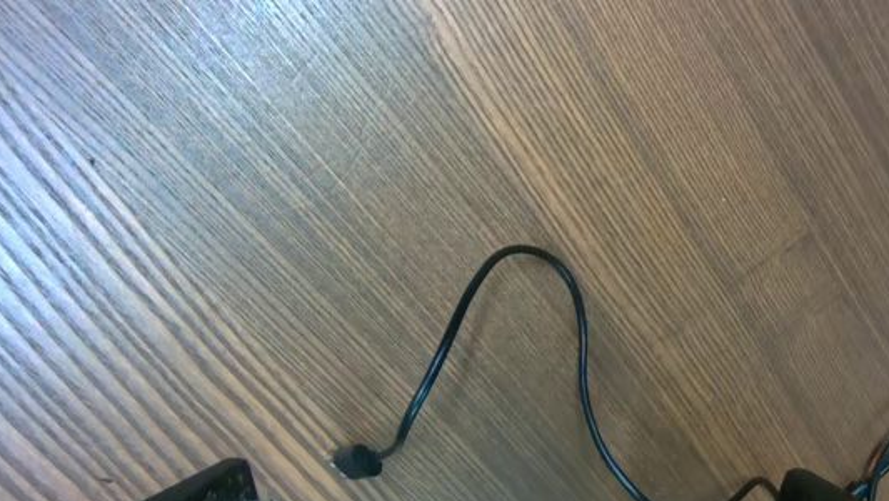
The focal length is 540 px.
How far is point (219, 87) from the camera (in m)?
0.19
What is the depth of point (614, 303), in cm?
23.8
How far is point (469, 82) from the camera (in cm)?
20.9
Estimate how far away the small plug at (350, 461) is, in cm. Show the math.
Physical span ~ 2.0 cm
Endpoints: (332, 461), (381, 461)
Span in the image = 381 - 332 = 49 px
Depth = focal length * physical span / span in the image = 540 * 2.0 / 49 = 22.0 cm
